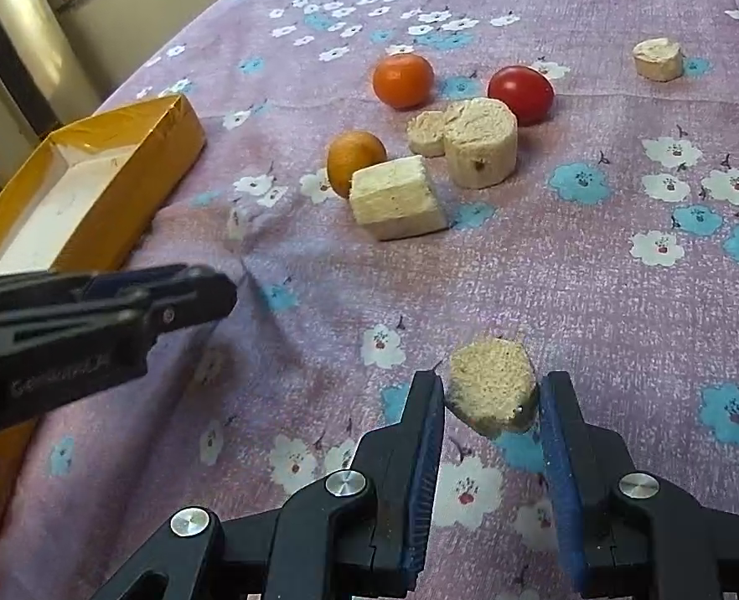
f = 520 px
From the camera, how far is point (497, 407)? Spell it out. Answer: Twelve centimetres
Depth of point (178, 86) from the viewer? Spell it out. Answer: Forty-seven centimetres
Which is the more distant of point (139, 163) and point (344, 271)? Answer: Point (139, 163)
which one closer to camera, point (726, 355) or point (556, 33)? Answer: Point (726, 355)
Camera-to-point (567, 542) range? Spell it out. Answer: Seven centimetres
